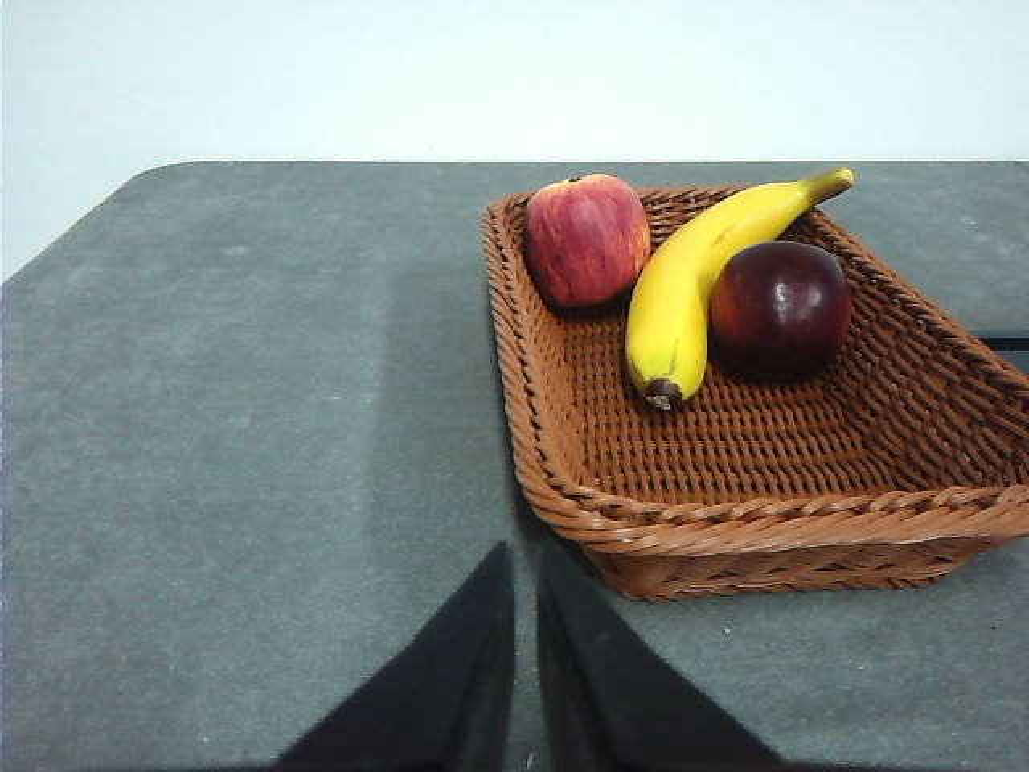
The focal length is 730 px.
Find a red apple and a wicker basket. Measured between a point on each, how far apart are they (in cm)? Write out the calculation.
Red apple: at (587, 232), depth ≈ 38.1 cm
Wicker basket: at (873, 473), depth ≈ 31.0 cm
Gap across the image ≈ 16.4 cm
Depth gap = 38.1 − 31.0 = 7.1 cm
Distance = √(gap across the image² + depth gap²) = √(16.4² + 7.1²) = 17.9 cm
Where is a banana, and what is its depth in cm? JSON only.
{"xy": [666, 330], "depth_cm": 33.8}
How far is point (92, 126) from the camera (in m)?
0.66
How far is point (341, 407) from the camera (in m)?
0.36
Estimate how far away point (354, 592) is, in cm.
26.3
